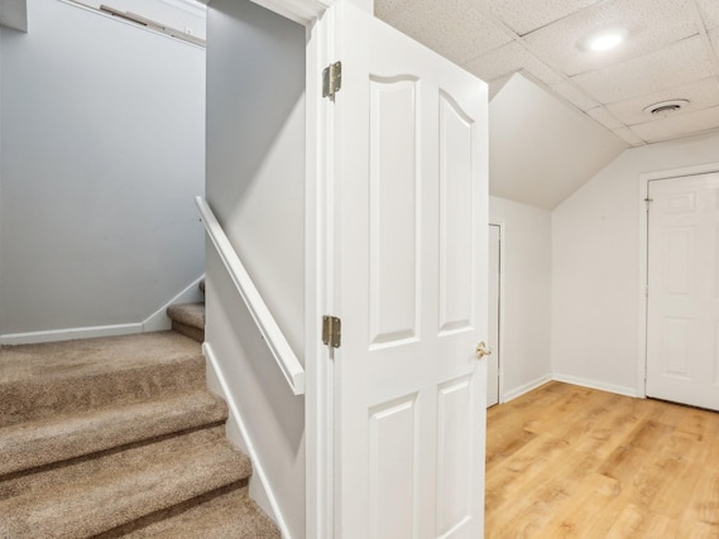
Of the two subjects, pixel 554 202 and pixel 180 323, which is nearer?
pixel 180 323

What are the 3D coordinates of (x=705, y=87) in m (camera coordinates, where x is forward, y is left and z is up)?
(2.62, -2.19, 1.15)

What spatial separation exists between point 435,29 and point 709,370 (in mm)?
3683

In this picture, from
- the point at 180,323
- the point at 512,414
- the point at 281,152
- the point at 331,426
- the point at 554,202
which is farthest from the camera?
the point at 554,202

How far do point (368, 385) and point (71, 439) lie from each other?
3.96ft

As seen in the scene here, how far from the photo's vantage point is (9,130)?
2.43 meters

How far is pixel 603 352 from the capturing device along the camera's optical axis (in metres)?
4.08

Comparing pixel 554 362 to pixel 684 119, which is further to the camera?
pixel 554 362

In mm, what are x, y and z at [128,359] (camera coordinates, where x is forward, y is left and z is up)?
(2094, 1229, -476)

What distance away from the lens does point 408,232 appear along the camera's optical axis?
1399 millimetres

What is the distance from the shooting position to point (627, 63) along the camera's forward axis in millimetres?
2318

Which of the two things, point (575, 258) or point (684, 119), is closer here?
point (684, 119)

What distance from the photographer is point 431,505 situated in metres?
1.51

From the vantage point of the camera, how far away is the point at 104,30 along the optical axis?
108 inches

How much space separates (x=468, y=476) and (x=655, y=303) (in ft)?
10.3

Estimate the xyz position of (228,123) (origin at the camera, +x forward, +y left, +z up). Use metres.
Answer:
(1.88, 0.62, 0.69)

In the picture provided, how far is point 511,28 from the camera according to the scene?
6.45 feet

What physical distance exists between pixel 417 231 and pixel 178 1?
2.90 m

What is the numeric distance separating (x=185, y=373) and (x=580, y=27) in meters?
2.59

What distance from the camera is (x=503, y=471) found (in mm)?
2484

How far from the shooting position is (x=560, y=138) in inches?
126

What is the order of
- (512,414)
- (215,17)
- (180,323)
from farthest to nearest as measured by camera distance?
(512,414) > (180,323) > (215,17)

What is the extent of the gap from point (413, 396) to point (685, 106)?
3.04 m
